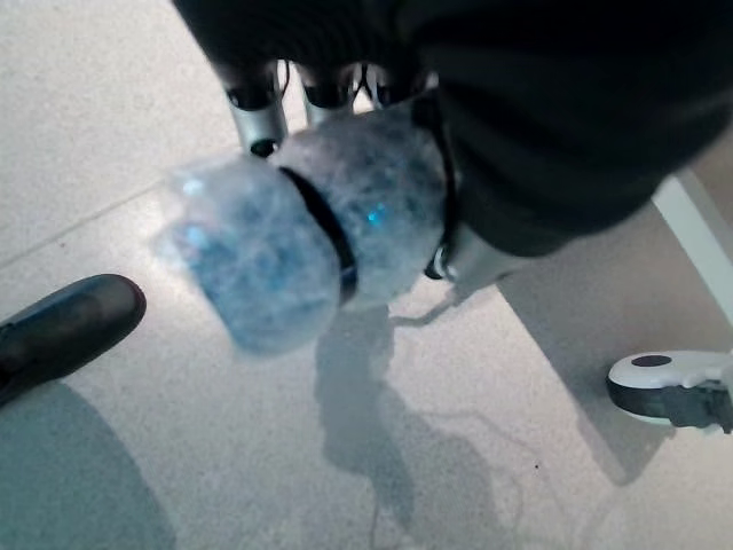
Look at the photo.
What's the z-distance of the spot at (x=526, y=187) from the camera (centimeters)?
The camera sees the spot at (x=526, y=187) at a depth of 7.4 cm.
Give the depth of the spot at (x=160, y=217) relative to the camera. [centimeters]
The spot at (x=160, y=217) is at a depth of 40.6 cm.
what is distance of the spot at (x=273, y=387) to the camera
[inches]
The z-distance from the camera to the spot at (x=273, y=387) is 15.8 in.
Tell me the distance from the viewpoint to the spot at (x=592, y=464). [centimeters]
The range from the camera to the spot at (x=592, y=464) is 47.6 cm.
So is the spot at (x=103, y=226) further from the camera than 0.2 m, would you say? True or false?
true
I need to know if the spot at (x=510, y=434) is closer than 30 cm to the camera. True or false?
false
